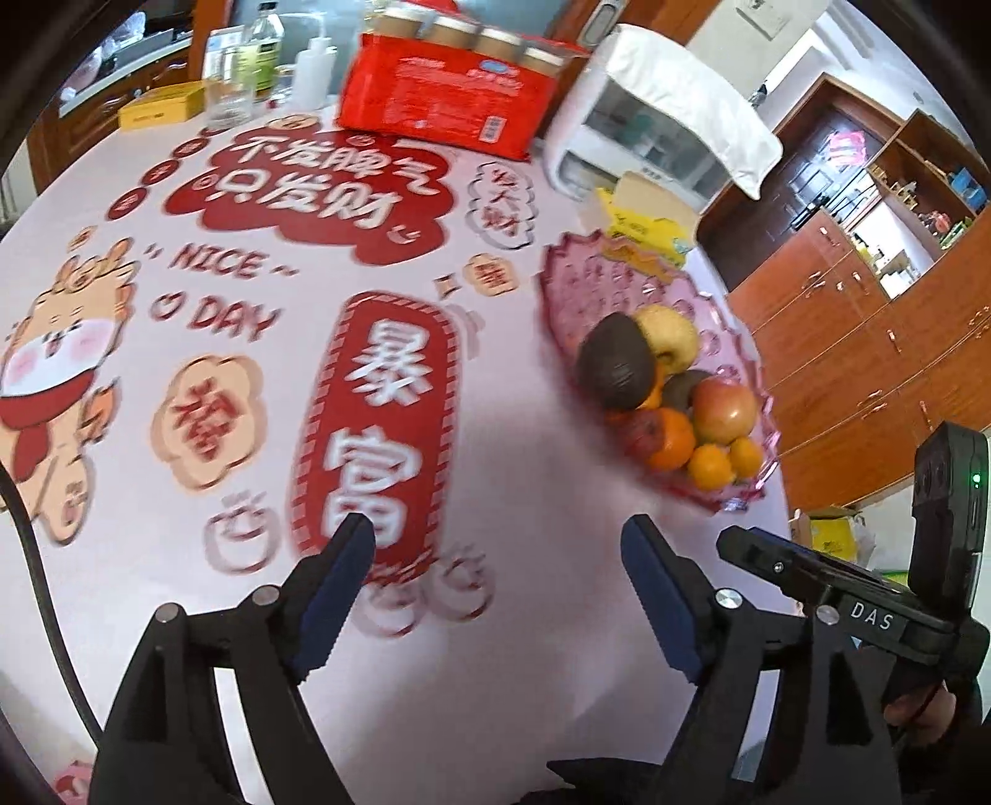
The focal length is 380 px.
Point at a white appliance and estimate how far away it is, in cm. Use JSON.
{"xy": [651, 135], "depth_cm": 37.8}
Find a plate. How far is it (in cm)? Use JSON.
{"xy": [570, 278], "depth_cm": 30.4}
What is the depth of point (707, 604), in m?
0.07
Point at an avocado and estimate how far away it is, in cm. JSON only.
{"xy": [612, 368], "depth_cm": 22.9}
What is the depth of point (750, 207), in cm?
215.0
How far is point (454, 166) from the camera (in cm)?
41.7
